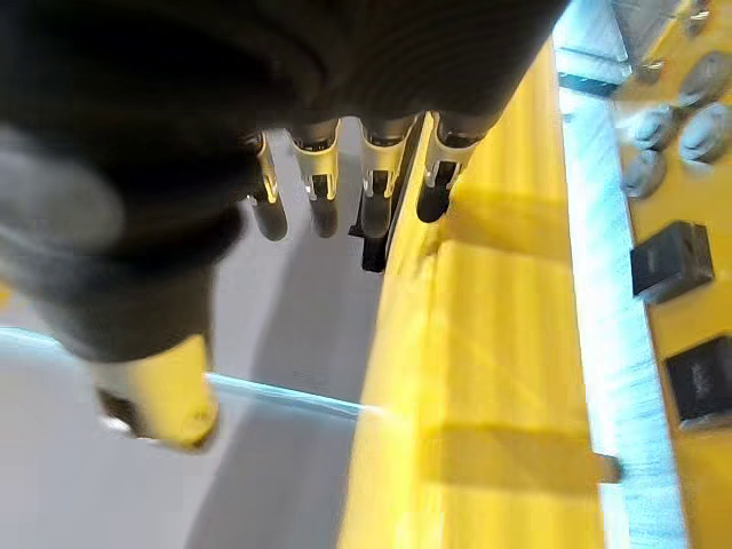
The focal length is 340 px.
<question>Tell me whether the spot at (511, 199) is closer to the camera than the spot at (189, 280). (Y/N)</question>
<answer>N</answer>
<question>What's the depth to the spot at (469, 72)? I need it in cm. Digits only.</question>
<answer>4.6</answer>
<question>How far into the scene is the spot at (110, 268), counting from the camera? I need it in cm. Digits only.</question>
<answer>6.8</answer>
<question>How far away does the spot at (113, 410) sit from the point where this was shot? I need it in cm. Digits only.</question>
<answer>11.2</answer>
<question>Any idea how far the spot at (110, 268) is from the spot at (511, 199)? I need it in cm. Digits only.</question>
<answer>14.3</answer>
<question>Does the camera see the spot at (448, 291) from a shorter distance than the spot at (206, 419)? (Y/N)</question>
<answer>Y</answer>
